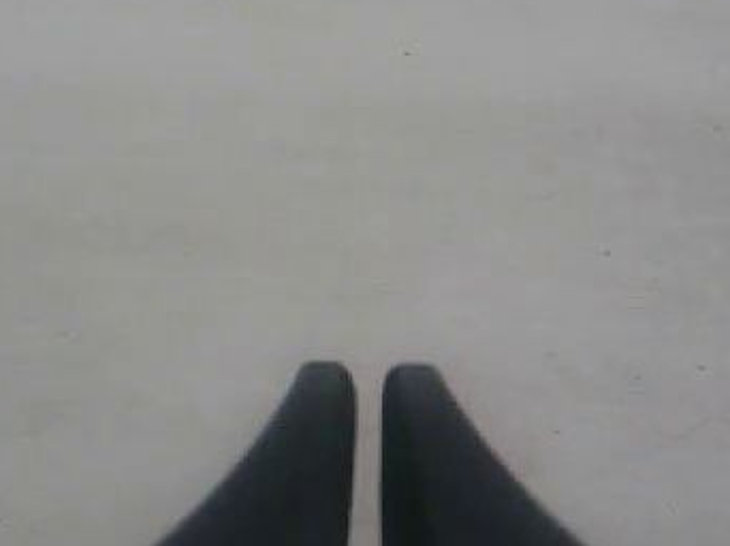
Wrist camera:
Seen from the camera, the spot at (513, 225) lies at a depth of 42.0 centimetres.
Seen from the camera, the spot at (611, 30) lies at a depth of 55.2 centimetres.
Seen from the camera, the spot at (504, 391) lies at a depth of 35.2 centimetres.
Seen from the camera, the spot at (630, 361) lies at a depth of 36.4 centimetres.
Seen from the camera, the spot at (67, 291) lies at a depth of 38.4 centimetres.
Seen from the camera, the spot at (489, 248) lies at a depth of 40.9 centimetres.
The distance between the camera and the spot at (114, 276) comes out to 39.0 centimetres.
